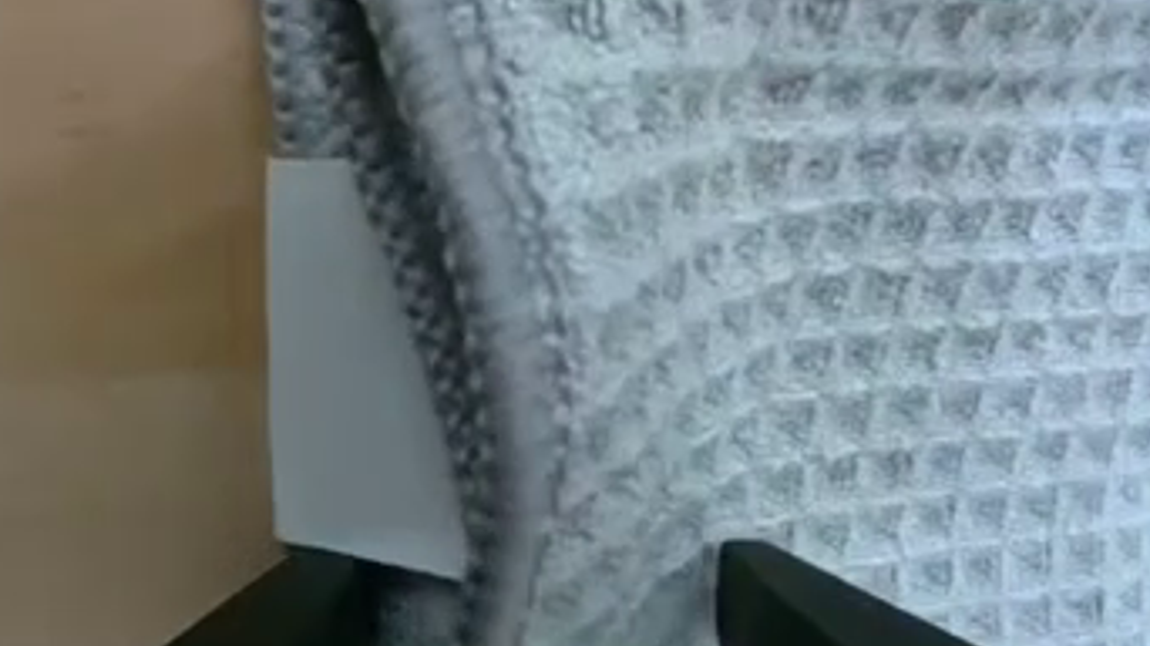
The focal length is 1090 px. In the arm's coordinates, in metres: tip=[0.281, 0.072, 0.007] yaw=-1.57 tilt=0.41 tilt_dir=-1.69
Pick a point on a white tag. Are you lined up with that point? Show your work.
White tag: at (354, 405)
Spot straight below the gripper: (544, 580)
Gap right in the picture ≈ -0.019 m
Gap up in the picture ≈ 0.022 m
Picture right, in the arm's axes = (cos(yaw), sin(yaw)) = (cos(-1.57), sin(-1.57)) = (0.001, -1.000)
Picture up, in the arm's axes = (-sin(yaw), cos(yaw)) = (1.000, 0.001)
Move = gap right · picture right + gap up · picture up = -0.019 · (0.001, -1.000) + 0.022 · (1.000, 0.001) = (0.022, 0.019) m
Target = tip + move = (0.281, 0.072) + (0.022, 0.019) = (0.303, 0.091) m
Length of the move = √(0.022² + 0.019²) = 0.029 m
Lined up (within 0.02 m)? 0.029 ≥ 0.02, so no
